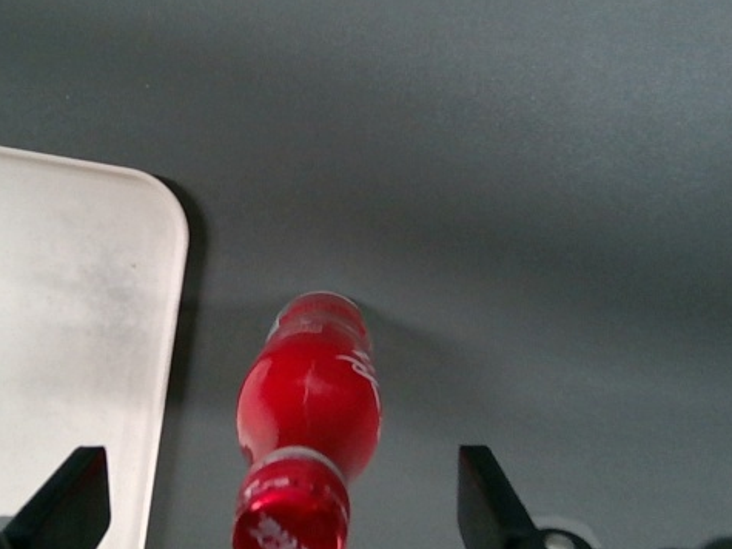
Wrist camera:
lateral and vertical TCP move to the small red coke bottle: 0.8 cm to the right and 0.5 cm up
fingertip advance needed to reach the small red coke bottle: 2.7 cm
